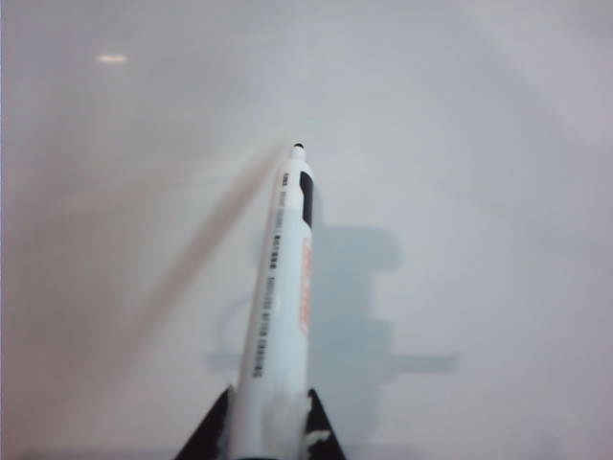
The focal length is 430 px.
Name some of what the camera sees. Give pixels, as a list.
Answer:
- whiteboard [461,144]
- marker pen [283,288]

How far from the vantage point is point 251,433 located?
82 mm
